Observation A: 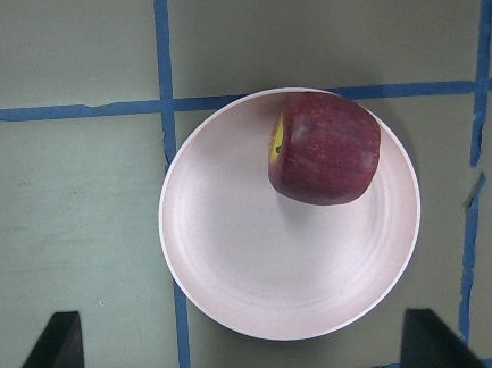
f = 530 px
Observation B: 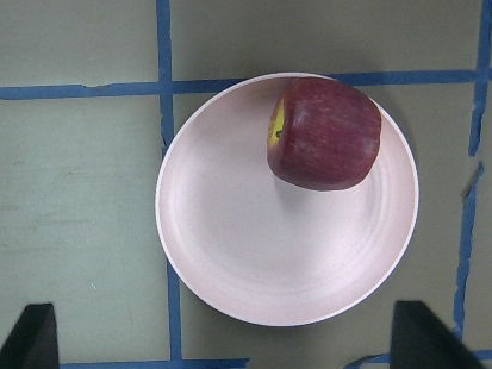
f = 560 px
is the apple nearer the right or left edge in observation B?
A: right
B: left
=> A
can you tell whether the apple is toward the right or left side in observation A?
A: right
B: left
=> A
